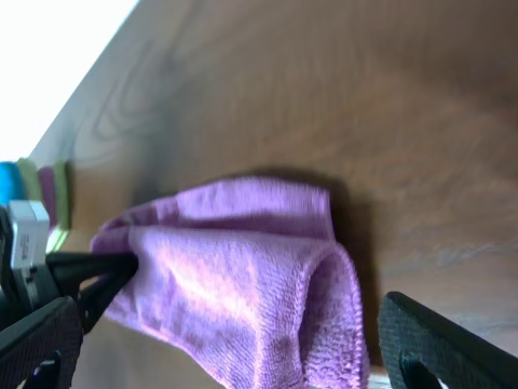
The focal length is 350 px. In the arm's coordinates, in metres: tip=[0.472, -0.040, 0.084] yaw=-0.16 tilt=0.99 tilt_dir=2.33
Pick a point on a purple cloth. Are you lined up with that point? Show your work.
Purple cloth: at (241, 292)
Where the gripper would land if lowered vertically: (384, 287)
Error right in the image ≈ -0.059 m
Error up in the image ≈ -0.007 m
Image right, in the arm's axes = (cos(yaw), sin(yaw)) = (cos(-0.16), sin(-0.16)) = (0.987, -0.159)
Image up, in the arm's axes = (-sin(yaw), cos(yaw)) = (0.159, 0.987)
Move = error right × image right + error up × image up = -0.059 × (0.987, -0.159) + (-0.007) × (0.159, 0.987) = (-0.059, 0.002) m
Target = tip + move = (0.472, -0.040) + (-0.059, 0.002) = (0.413, -0.038) m
Distance to move = √((-0.059)² + 0.002²) = 0.059 m
Lined up (within 0.02 m)? 0.059 ≥ 0.02, so no
